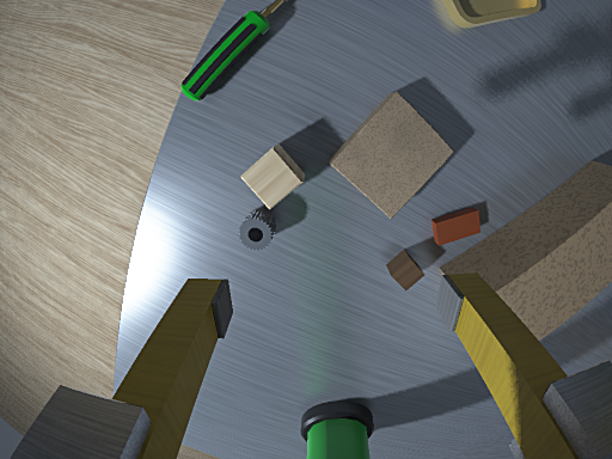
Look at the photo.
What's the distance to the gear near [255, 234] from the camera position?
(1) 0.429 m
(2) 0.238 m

2

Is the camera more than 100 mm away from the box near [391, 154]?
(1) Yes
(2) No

1

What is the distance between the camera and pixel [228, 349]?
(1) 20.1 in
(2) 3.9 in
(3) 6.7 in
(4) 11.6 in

4

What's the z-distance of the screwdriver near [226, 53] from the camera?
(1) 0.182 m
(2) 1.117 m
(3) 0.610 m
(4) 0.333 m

1

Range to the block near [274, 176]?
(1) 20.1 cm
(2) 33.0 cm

1

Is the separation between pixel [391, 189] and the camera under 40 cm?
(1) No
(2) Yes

2

